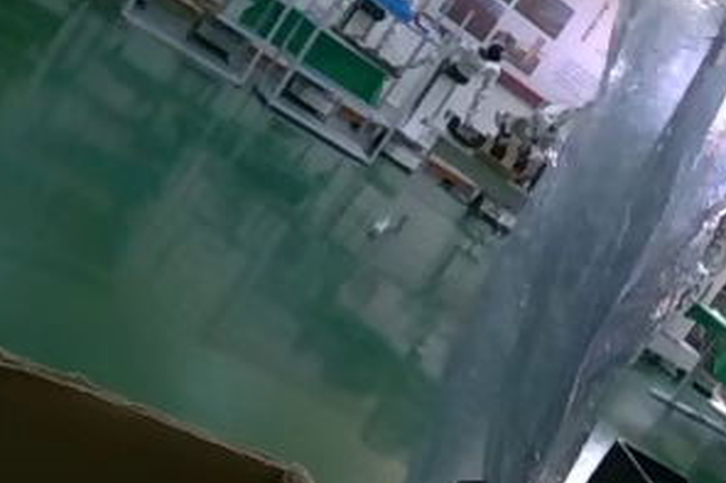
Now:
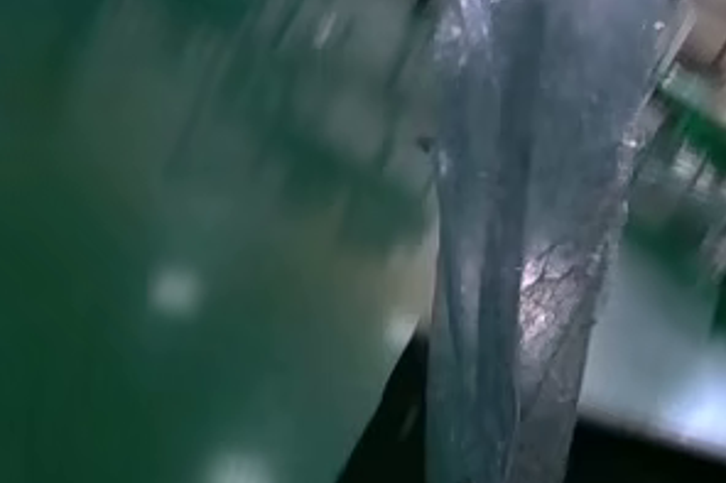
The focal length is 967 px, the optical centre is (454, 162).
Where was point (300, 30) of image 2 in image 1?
[355, 217]
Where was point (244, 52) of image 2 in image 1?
[308, 228]
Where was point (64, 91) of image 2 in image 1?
[145, 239]
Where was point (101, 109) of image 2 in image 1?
[177, 260]
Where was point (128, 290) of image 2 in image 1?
hidden
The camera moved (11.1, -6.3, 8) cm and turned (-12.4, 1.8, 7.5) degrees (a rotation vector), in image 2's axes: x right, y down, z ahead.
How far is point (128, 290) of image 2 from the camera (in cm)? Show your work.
In image 1: hidden, so can't triangulate
Depth by eye ~ 209.6 cm
